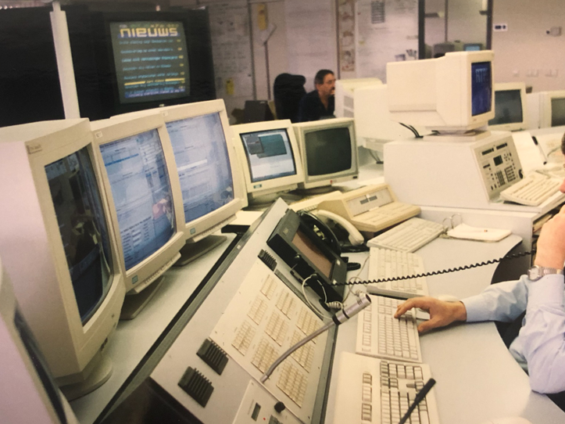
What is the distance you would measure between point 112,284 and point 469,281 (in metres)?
1.17

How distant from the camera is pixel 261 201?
8.16 feet

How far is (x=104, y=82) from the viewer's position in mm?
3124

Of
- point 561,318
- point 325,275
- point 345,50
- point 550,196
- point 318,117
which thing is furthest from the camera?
point 345,50

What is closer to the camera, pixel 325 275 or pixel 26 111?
pixel 325 275

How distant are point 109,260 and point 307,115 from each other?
368 cm

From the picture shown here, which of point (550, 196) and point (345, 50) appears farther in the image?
point (345, 50)

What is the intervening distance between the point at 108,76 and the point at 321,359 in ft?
8.59

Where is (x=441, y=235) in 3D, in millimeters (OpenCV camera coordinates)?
(676, 102, 2153)

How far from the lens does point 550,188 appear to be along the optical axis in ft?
7.45

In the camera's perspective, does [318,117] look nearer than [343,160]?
No

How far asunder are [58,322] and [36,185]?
235mm

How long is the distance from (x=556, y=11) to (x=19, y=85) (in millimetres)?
5538

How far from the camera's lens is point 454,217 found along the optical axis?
2240 mm

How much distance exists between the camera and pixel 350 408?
3.35 ft

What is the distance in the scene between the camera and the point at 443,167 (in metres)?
2.26

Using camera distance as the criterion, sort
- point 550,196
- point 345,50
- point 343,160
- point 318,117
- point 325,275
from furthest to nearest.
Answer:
1. point 345,50
2. point 318,117
3. point 343,160
4. point 550,196
5. point 325,275

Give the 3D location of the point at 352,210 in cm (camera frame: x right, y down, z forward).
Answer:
(29, 0, 211)

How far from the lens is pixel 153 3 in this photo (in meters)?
4.13

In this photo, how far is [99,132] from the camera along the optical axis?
1126 millimetres

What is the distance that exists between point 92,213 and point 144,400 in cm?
45

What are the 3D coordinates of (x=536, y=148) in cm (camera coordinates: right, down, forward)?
(158, -40, 314)

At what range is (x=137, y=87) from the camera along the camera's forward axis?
3.42 m
